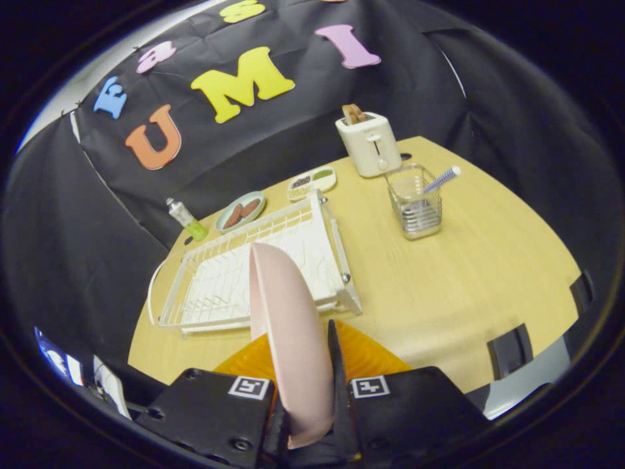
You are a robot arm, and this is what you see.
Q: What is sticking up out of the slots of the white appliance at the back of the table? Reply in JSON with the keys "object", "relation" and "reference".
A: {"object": "bread slices", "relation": "in", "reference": "white toaster"}
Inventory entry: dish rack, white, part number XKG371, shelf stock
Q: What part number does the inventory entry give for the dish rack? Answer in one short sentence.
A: The part number given is XKG371.
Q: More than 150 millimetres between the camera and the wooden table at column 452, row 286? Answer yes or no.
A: Yes
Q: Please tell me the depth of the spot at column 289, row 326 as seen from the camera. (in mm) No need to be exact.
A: Close to 90 millimetres.
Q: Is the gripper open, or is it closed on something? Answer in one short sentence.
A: The gripper is closed on a pale pink dish.
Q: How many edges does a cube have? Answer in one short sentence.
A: A cube has 12 edges.
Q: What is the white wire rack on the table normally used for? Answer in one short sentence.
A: It is normally used for holding washed dishes while they dry.
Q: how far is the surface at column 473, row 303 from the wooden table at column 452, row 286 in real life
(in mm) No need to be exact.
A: Roughly 47 millimetres in a straight line.
